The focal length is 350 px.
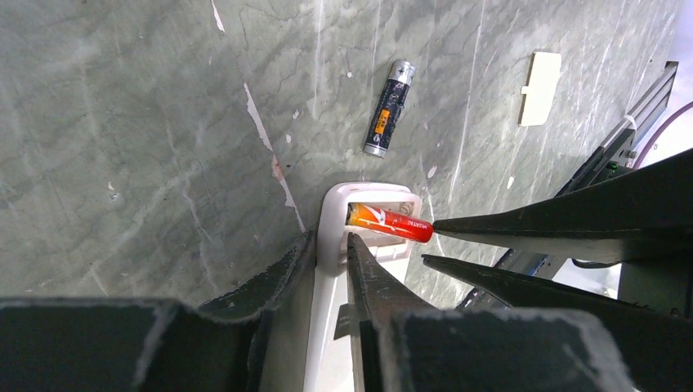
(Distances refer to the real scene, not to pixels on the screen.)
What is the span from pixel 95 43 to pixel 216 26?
1.26 inches

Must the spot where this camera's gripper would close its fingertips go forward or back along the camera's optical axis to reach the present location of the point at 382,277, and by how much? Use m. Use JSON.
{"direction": "back", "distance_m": 0.054}

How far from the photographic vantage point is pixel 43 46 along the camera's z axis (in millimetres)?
81

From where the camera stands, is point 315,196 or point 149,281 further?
point 315,196

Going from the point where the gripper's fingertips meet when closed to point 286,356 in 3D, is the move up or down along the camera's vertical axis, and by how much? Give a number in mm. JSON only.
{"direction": "down", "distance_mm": 17}

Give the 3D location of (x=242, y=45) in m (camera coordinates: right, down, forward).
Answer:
(-0.032, -0.048, 0.110)

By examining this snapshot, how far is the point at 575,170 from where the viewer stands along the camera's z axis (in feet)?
1.212

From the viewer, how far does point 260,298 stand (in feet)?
0.259

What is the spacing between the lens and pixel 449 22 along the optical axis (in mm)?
169

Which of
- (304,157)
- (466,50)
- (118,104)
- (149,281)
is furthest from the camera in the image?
(466,50)

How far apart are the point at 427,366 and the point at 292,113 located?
111 mm

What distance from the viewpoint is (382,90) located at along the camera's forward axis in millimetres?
154

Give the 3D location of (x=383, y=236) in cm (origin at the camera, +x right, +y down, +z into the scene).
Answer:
(1.8, 1.8, 16.5)

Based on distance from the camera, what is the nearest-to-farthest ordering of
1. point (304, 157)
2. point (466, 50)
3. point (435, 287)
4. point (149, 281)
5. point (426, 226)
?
point (149, 281) < point (304, 157) < point (426, 226) < point (466, 50) < point (435, 287)

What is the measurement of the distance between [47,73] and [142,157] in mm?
28

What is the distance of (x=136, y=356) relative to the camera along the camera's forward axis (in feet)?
0.104

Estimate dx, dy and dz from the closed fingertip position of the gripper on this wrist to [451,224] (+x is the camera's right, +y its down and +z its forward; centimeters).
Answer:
(5.3, -0.6, 0.6)

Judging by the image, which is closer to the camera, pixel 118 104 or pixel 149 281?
pixel 118 104

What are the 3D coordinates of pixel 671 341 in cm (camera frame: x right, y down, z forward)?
(7.3, 3.2, 7.8)

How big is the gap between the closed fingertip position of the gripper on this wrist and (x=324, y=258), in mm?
9

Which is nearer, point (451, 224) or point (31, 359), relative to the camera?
point (31, 359)

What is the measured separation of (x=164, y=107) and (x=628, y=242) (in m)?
0.139

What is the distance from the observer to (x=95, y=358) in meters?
0.032

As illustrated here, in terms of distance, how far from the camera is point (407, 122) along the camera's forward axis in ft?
0.562

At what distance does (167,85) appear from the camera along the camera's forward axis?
0.100m

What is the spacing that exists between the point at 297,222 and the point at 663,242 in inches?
4.59

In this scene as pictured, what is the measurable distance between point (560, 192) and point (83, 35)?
15.66 inches
